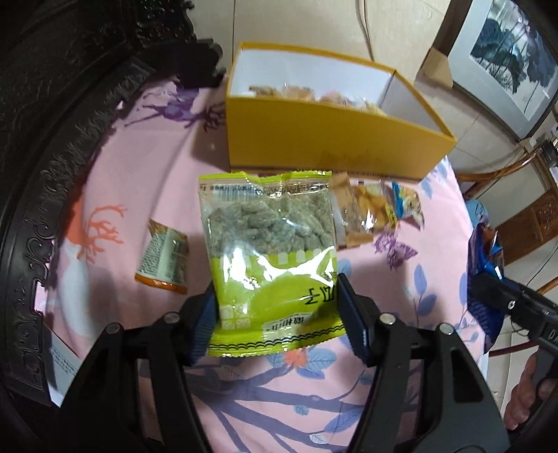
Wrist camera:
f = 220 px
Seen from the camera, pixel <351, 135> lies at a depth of 23 centimeters.
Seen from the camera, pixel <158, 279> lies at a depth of 19 centimeters.
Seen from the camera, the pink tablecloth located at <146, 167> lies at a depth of 27 centimeters.
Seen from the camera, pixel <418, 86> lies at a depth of 41 centimeters.
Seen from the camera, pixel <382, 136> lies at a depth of 23 centimeters.
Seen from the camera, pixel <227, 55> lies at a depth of 39 centimeters.
